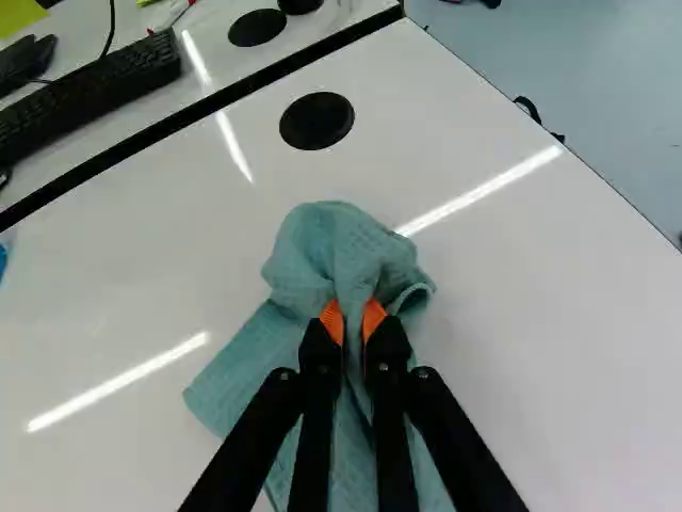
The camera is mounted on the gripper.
(1) Please tell me the depth of the spot at pixel (201,153) as seen from the camera. Use inches. Number only.
Solution: 12.0
(2) distance camera the spot at pixel (480,94)
Use inches. Number only.
Solution: 11.0
(3) What distance separates the round black cap located at (315,122) from the camera? Use inches. Number only.
Solution: 11.6
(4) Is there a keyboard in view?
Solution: Yes, at the upper left.
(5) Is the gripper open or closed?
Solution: Closed, pinching the cloth.
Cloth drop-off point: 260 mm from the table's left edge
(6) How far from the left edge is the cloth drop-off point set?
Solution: 260 mm
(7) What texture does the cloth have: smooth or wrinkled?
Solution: Wrinkled
(8) Along the viewing direction, how far away is the spot at pixel (321,326)? Use inches. Number only.
Solution: 5.1
